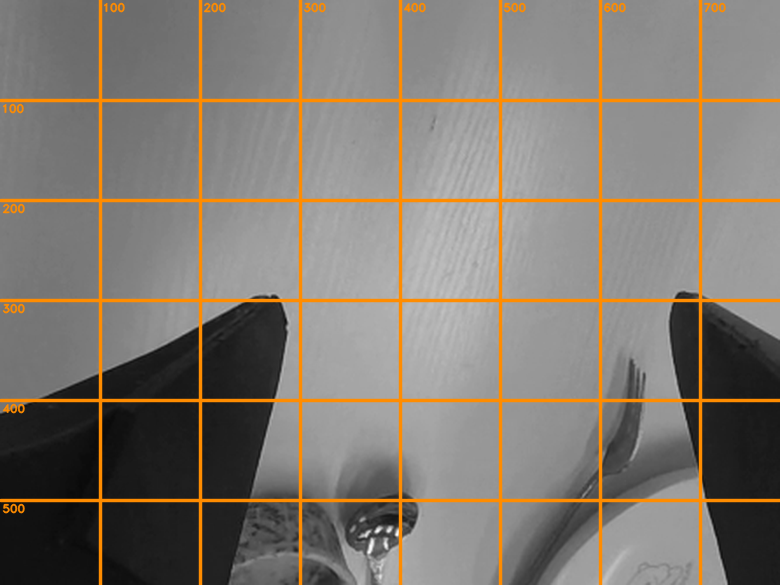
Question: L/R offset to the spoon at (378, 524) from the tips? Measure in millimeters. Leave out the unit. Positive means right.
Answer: -44

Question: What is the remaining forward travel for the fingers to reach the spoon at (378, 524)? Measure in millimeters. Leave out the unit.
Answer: 16

